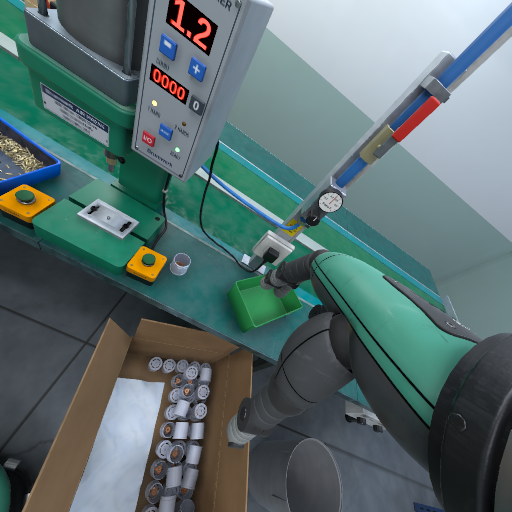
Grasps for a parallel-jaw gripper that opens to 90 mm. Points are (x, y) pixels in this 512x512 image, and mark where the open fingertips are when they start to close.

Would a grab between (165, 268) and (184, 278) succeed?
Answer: No

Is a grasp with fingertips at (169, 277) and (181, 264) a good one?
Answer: Yes

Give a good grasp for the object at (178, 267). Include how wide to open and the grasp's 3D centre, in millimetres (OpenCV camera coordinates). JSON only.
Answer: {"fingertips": [[168, 265], [186, 275]], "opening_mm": 53, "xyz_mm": [-210, 38, 599]}

